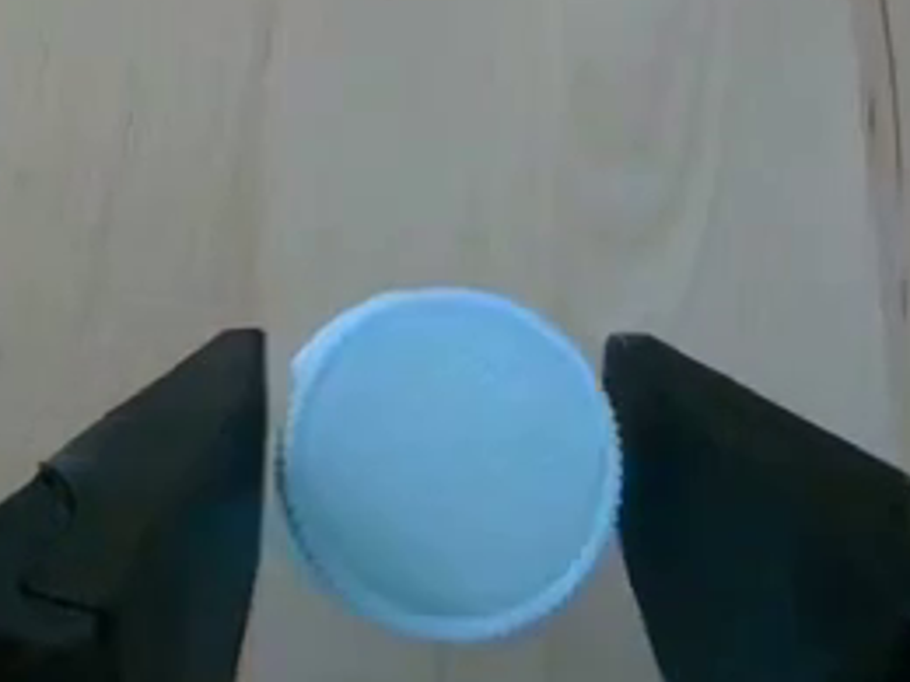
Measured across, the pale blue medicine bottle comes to 2.6 centimeters.
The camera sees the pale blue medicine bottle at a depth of 8.5 centimeters.
